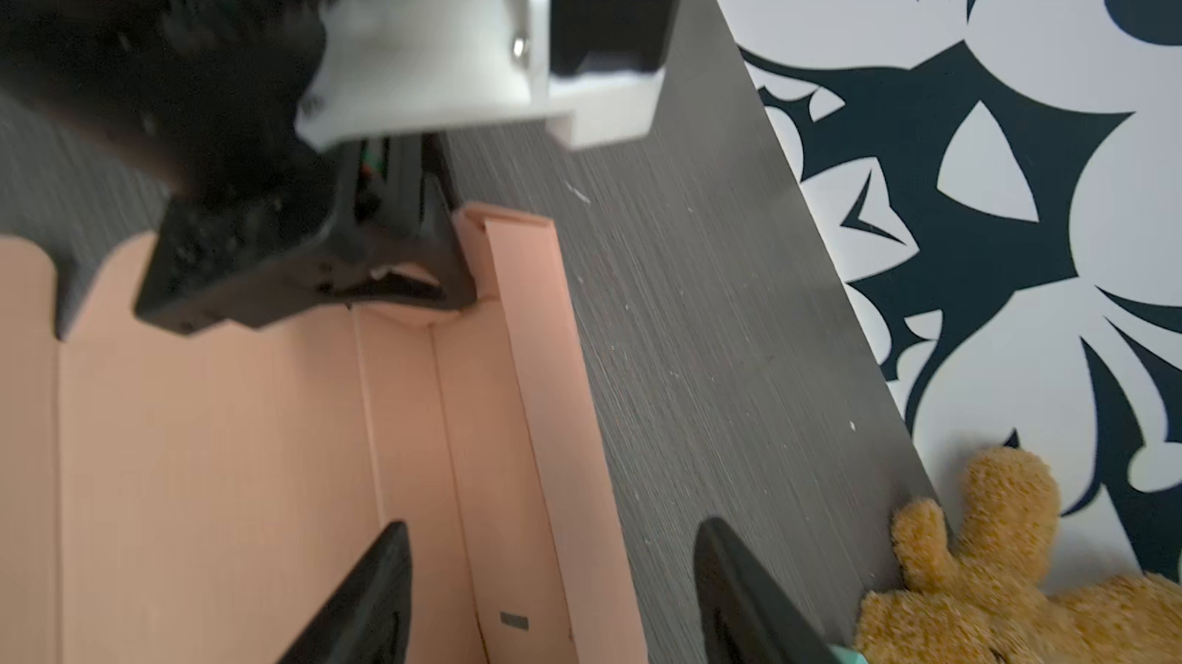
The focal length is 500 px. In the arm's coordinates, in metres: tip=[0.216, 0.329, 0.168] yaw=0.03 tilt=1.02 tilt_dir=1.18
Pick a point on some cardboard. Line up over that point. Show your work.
Cardboard: pixel (140, 490)
Going straight down, the gripper lands at: (350, 522)
Error right in the picture ≈ -0.075 m
Error up in the picture ≈ 0.011 m
Picture right, in the arm's axes = (cos(yaw), sin(yaw)) = (cos(0.03), sin(0.03)) = (1.000, 0.030)
Picture up, in the arm's axes = (-sin(yaw), cos(yaw)) = (-0.030, 1.000)
Move = error right × picture right + error up × picture up = -0.075 × (1.000, 0.030) + 0.011 × (-0.030, 1.000) = (-0.075, 0.009) m
Target = tip + move = (0.216, 0.329) + (-0.075, 0.009) = (0.141, 0.338) m
Length of the move = √((-0.075)² + 0.009²) = 0.076 m
Lined up to begin with (within 0.02 m)? 0.076 ≥ 0.02, so no
